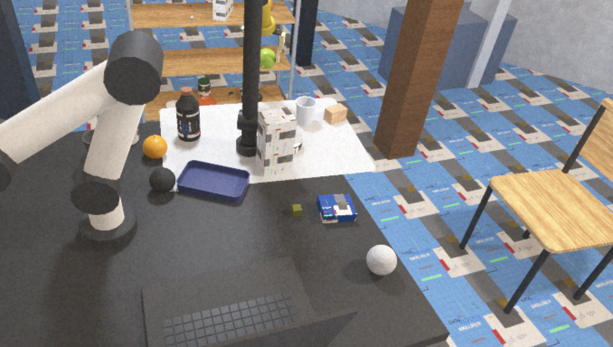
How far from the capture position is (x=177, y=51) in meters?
2.594

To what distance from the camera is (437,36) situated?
2.432m

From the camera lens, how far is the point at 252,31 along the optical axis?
1.091 meters

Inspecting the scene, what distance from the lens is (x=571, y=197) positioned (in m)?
2.102

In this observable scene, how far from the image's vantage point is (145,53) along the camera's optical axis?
0.779 meters

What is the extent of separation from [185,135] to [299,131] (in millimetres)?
353

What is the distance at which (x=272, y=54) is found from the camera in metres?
1.469

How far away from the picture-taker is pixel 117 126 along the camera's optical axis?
2.789 feet

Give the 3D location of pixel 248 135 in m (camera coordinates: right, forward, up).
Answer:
(-0.166, 1.292, 0.108)

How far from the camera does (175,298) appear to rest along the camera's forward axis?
36.84 inches

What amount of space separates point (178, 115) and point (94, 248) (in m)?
0.452

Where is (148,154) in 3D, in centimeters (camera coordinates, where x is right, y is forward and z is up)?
(-43.5, 124.7, 5.1)

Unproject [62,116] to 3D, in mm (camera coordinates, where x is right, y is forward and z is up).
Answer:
(-426, 781, 100)

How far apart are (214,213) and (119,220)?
0.743 ft

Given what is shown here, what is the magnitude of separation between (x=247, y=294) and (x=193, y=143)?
1.826ft

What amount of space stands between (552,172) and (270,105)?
1453mm

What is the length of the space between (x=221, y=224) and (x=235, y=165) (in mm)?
226

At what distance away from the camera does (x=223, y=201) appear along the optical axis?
118.0cm
